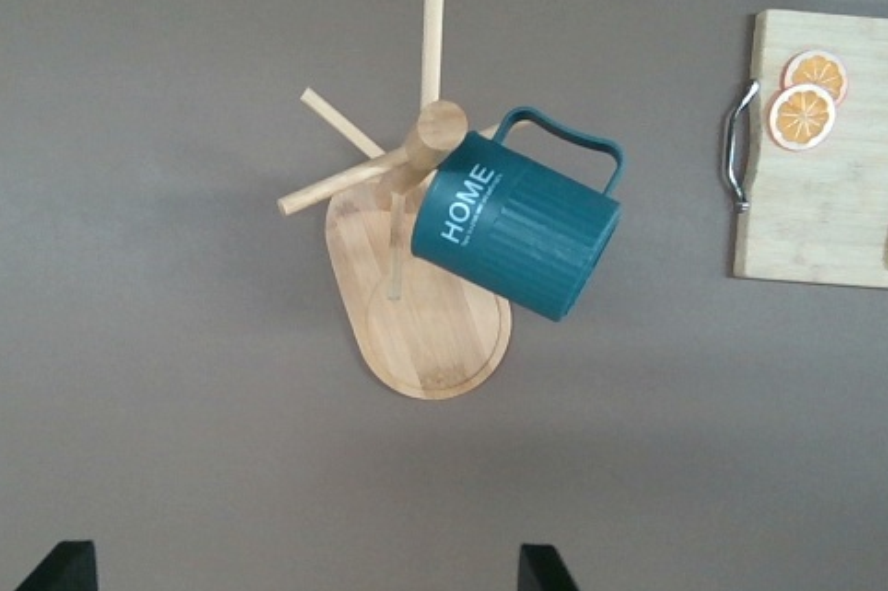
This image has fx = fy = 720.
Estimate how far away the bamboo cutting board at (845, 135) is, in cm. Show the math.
Real size ≈ 23.5 cm
Edge pixels: (834, 282), (854, 18)
Size in pixels = √((854 - 834)² + (282 - 18)²) = 265 px
Depth = focal length · real size / size in pixels = 720 · 23.5 / 265 = 63.8 cm
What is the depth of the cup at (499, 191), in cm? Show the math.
Real size ≈ 9.6 cm
Edge pixels: (441, 164), (606, 242)
Size in pixels = √((606 - 441)² + (242 - 164)²) = 183 px
Depth = focal length · real size / size in pixels = 720 · 9.6 / 183 = 37.8 cm
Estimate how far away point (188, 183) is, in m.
0.62
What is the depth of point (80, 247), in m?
0.62
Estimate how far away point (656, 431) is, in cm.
65.4
